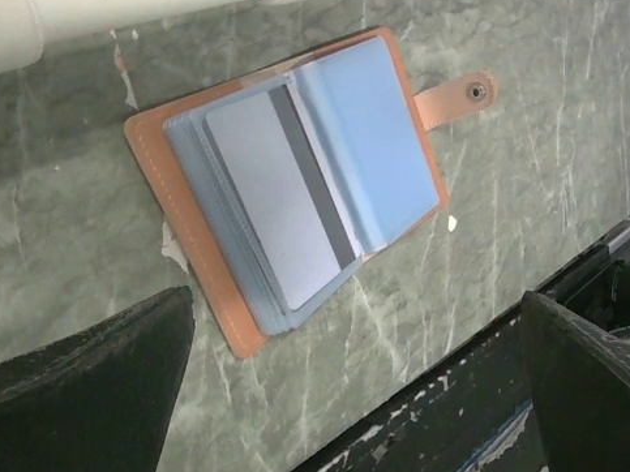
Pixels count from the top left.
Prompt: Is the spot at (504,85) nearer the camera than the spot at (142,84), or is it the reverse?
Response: Pretty sure it's the spot at (142,84).

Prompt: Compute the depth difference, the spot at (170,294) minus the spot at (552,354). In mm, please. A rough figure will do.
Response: Something like 24 millimetres.

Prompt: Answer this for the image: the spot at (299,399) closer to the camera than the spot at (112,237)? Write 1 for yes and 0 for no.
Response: 0

